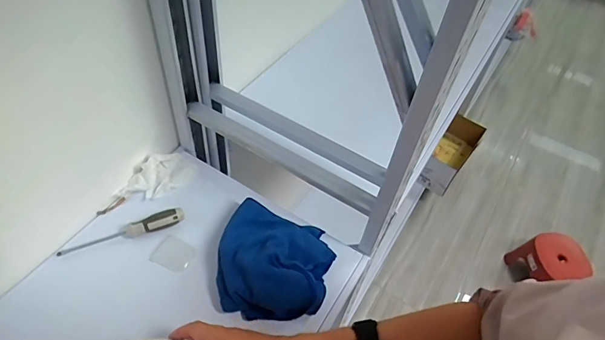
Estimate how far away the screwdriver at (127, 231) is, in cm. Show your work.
Edge pixels: (56, 255), (184, 212)
Actual span parallel to the image plane ≈ 21.0 cm
Span in the image = √((184 − 56)² + (255 − 212)²) = 135 px
Focal length ≈ 420 px
Depth = focal length × actual span / span in the image = 420 × 21.0 / 135 = 65.3 cm
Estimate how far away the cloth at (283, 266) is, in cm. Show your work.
Edge pixels: (252, 198), (252, 320)
Actual span parallel to the image plane ≈ 18.1 cm
Span in the image = 320 − 198 = 122 px
Depth = focal length × actual span / span in the image = 420 × 18.1 / 122 = 62.3 cm
